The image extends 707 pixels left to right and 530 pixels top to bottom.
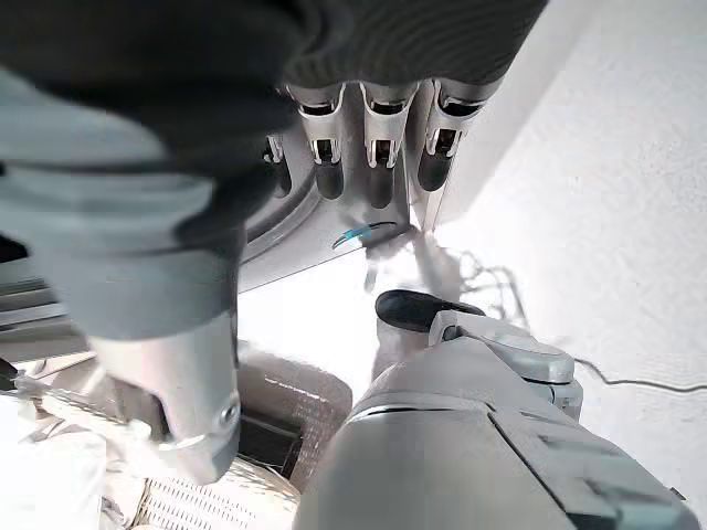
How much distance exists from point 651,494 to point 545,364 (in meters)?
0.25

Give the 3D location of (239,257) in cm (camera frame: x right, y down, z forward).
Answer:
(-1.9, -0.5, 6.8)

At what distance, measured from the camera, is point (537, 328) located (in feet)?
1.96

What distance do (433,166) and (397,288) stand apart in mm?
495

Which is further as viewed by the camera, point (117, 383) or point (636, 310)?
point (636, 310)

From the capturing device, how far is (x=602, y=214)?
58.8cm

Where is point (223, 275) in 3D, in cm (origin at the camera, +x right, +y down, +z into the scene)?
(-2.2, -0.1, 6.6)

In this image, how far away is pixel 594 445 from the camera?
0.318 feet

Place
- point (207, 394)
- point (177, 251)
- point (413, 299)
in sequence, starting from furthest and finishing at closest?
point (413, 299)
point (207, 394)
point (177, 251)

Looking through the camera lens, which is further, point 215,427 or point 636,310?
point 636,310

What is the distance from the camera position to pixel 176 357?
70mm

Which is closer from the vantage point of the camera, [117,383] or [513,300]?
[117,383]

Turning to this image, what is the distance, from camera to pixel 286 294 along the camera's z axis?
660mm

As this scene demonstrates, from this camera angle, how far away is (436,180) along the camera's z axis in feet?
0.51

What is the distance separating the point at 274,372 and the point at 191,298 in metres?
0.62

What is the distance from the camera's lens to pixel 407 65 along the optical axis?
2.68 inches

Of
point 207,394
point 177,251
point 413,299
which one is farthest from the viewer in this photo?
point 413,299

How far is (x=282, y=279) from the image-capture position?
66.1cm

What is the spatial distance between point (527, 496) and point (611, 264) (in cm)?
66.3

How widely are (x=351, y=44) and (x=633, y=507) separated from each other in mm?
109

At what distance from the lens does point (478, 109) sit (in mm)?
112

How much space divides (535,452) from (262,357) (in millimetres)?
607

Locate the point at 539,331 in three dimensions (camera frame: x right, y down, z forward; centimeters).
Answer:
(34.6, 8.5, 59.8)
